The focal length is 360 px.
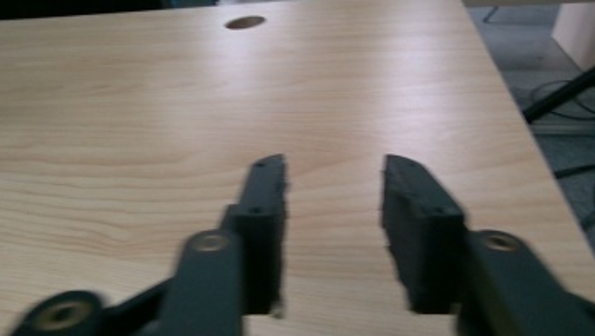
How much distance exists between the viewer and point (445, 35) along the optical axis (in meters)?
0.339

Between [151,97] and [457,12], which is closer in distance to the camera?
[151,97]

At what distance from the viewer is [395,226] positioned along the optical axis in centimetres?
8.9

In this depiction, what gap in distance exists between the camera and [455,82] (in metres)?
0.269

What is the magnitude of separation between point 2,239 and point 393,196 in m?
0.217

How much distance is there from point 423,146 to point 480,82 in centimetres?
9.0

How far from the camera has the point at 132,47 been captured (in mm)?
432

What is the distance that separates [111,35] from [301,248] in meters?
0.460

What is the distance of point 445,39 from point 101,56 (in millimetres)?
378

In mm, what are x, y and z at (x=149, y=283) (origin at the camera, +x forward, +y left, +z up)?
(164, 66, -52)

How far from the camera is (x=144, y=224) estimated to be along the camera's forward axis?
0.195 meters

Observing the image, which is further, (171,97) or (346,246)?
(171,97)

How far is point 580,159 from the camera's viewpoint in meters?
1.216

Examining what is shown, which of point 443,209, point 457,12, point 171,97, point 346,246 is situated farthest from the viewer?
point 457,12

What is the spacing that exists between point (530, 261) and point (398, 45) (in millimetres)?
307

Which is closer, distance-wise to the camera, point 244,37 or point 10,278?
point 10,278

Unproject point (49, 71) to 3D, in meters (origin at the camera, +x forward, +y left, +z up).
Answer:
(0.407, 0.276, 0.108)

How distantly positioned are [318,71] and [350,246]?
0.188 meters

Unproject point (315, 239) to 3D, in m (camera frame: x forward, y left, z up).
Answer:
(0.175, -0.009, -0.035)

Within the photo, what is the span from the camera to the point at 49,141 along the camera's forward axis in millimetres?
277

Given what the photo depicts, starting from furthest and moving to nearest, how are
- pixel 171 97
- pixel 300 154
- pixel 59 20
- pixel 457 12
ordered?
pixel 59 20 > pixel 457 12 > pixel 171 97 > pixel 300 154

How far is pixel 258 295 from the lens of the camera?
0.260ft

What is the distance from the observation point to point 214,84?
0.320 metres
